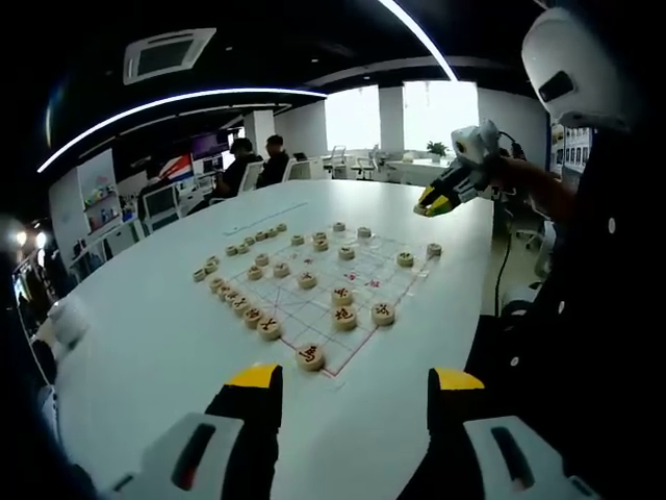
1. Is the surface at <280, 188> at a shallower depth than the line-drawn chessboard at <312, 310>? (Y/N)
N
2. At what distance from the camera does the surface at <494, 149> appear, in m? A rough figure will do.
0.25m
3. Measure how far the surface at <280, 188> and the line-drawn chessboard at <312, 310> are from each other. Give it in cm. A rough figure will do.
97cm
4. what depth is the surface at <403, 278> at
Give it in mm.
302mm
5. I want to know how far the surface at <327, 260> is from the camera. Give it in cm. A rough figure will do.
36cm
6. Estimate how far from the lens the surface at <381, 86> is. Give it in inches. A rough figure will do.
140in
